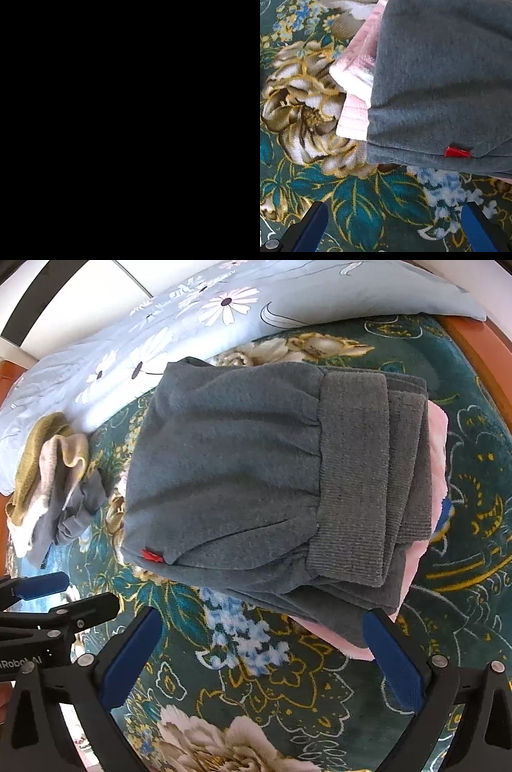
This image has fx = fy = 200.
distance from the surface at x=389, y=222 to the surface at x=287, y=30 (millimetres):
296
viewer distance to the surface at x=308, y=3 (millimetres):
247
the surface at x=285, y=82 camera range (millimetres):
233
camera range to the surface at x=271, y=156 (millimetres):
220
